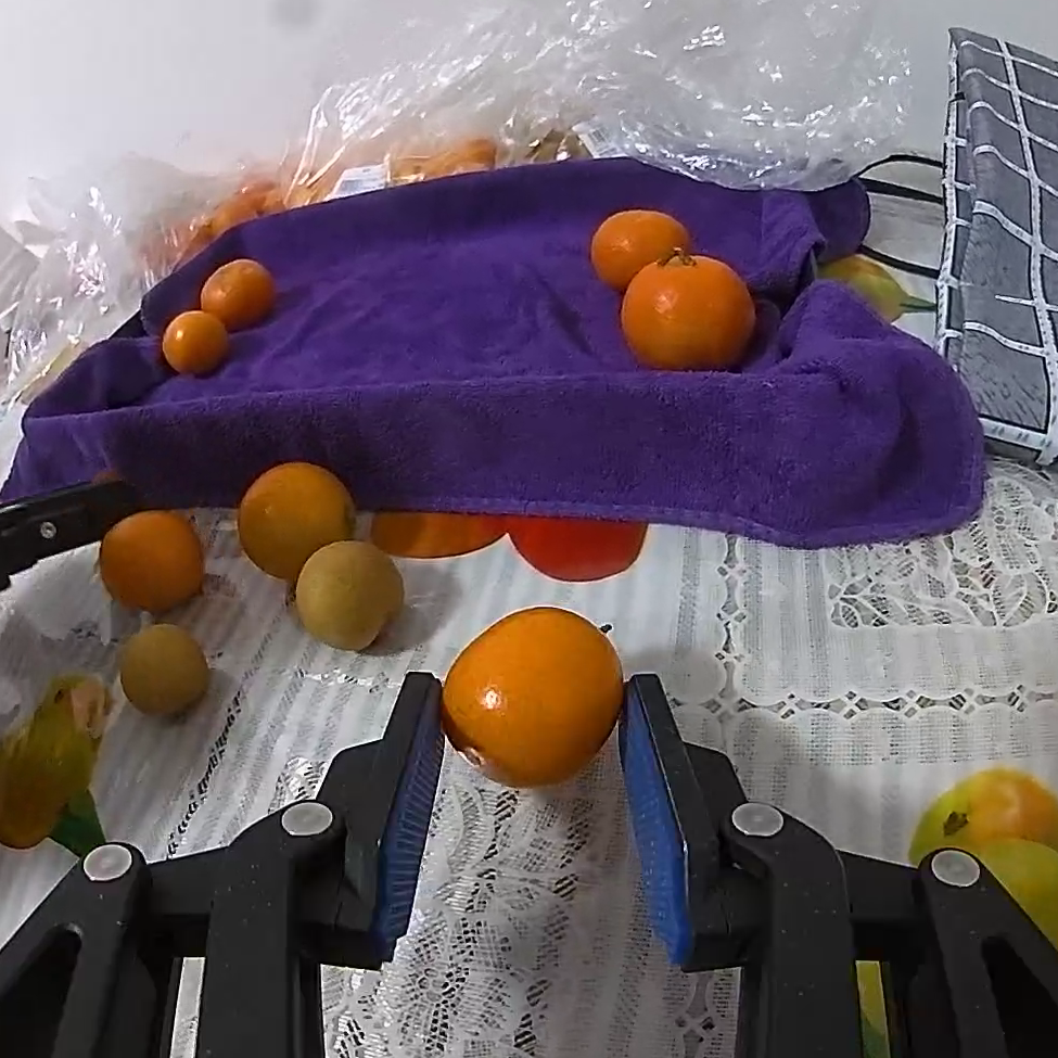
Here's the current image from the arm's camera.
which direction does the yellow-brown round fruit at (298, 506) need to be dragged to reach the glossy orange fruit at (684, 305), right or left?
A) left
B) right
B
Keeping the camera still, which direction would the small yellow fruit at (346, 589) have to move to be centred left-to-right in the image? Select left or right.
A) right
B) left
A
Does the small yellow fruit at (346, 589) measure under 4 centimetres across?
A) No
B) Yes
B
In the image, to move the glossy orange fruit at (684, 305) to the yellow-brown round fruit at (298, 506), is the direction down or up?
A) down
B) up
A
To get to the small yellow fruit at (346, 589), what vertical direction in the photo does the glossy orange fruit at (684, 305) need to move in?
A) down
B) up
A
